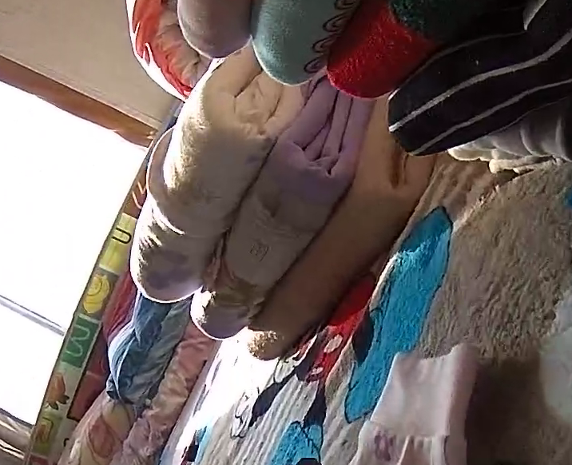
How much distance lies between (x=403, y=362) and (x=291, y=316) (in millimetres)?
234

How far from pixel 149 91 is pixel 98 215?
1.350 feet

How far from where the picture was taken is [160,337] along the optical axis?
4.476 feet

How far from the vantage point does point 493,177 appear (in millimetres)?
226

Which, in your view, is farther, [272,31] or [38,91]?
[38,91]

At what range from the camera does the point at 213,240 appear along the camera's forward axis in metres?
0.397

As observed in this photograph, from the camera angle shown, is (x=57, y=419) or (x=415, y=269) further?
(x=57, y=419)

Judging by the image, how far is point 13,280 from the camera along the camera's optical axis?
1.826m

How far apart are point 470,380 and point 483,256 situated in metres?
0.061

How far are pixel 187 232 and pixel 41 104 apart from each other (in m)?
1.641

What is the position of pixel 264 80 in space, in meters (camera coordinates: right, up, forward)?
(-0.015, 0.090, 0.345)

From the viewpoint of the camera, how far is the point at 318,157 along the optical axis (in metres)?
0.325

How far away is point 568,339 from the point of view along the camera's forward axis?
12.8cm

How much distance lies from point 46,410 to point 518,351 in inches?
75.79

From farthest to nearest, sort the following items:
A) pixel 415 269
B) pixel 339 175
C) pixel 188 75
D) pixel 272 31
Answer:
pixel 188 75, pixel 339 175, pixel 415 269, pixel 272 31

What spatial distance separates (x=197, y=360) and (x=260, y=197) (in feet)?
3.354

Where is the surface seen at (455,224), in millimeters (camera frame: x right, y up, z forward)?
(70, 4, 240)

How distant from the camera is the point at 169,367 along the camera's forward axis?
4.428 ft

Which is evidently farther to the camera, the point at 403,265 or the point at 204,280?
the point at 204,280

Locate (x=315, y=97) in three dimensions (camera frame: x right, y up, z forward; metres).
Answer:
(0.016, 0.080, 0.349)

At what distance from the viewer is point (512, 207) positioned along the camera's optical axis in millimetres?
195

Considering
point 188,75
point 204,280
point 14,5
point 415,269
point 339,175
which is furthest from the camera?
point 14,5

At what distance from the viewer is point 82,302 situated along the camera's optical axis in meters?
1.781
